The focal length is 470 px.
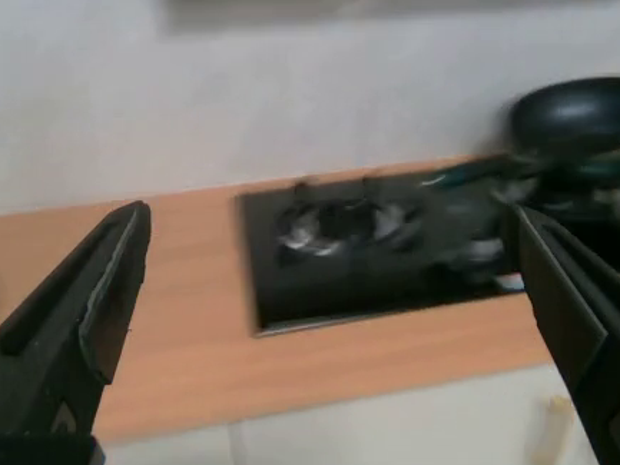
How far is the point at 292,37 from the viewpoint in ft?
2.794

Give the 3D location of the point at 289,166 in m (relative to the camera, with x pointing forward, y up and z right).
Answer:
(0.971, 0.137, -0.042)

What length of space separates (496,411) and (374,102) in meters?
0.616

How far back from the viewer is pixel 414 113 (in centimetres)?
97.0

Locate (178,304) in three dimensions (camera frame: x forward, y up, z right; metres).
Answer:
(0.547, -0.084, -0.155)

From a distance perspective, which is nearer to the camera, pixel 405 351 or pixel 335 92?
pixel 405 351

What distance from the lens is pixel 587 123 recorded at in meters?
0.858

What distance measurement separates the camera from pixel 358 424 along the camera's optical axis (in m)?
0.515

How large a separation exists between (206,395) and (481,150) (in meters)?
0.801

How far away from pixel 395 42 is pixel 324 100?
174 mm

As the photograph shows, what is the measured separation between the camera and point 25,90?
80.4cm

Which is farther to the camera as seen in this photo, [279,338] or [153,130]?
[153,130]

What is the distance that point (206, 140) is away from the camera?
911mm

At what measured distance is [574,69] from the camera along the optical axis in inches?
39.32

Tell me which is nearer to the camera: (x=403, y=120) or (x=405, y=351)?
(x=405, y=351)

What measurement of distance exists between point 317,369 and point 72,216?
53.9 centimetres

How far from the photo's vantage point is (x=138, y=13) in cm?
78.2

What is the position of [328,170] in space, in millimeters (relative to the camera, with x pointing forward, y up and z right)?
(990, 130, 39)

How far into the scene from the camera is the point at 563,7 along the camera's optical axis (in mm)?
932

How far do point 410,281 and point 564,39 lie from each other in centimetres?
71.0

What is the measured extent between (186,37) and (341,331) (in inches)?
23.52
